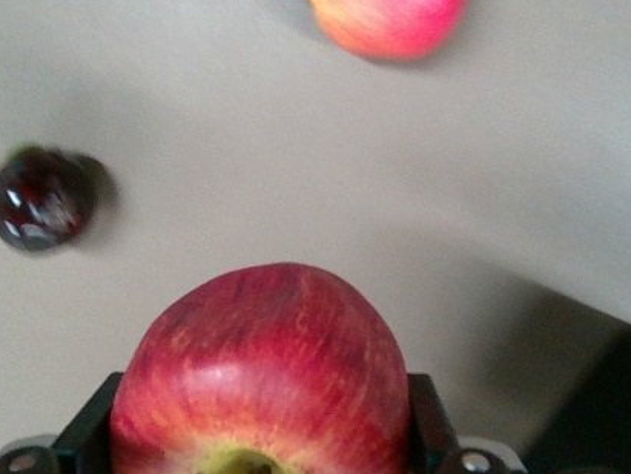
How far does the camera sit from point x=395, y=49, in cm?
Point x=395, y=49 sits about 28.2 cm away.
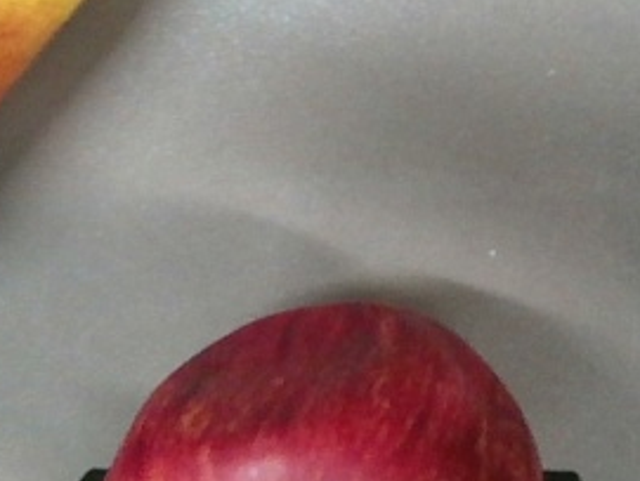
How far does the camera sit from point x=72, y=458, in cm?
Point x=72, y=458 sits about 20.6 cm away.
